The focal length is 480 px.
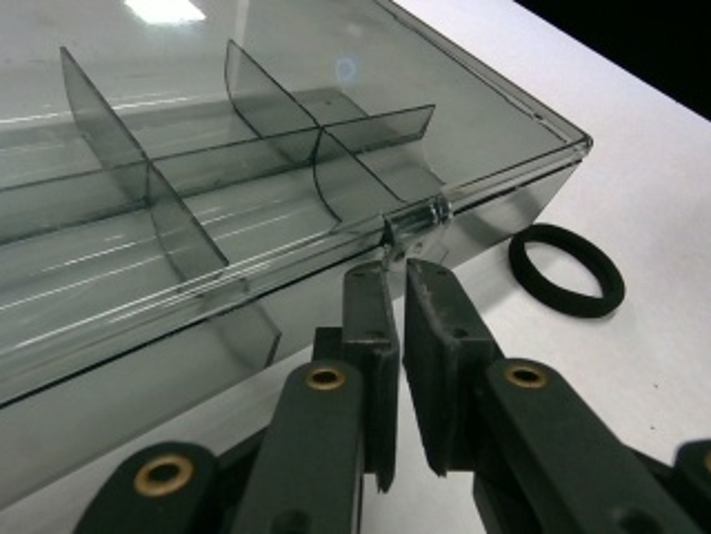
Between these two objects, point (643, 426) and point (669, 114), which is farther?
point (669, 114)

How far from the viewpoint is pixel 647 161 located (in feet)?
0.978

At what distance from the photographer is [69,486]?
83 mm

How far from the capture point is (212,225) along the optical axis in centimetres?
15.0

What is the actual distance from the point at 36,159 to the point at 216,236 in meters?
0.060

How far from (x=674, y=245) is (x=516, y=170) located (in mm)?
150

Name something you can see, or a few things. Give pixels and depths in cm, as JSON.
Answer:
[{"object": "smoky divided box", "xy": [161, 190], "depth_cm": 11.4}]

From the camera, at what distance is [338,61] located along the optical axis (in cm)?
22.6

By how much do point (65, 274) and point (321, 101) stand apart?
0.460ft

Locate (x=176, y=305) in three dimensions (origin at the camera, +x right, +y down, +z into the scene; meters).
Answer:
(-0.026, 0.006, 0.069)

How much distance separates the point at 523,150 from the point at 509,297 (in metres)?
0.054

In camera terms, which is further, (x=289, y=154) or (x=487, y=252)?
(x=487, y=252)

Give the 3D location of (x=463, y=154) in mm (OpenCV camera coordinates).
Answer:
(44, -46, 197)

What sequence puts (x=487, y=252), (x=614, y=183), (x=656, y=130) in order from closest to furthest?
(x=487, y=252) → (x=614, y=183) → (x=656, y=130)

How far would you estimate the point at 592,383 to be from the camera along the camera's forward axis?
0.514 ft

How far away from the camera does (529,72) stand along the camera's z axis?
343 mm

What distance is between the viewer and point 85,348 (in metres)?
0.062

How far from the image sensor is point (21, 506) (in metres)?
0.079
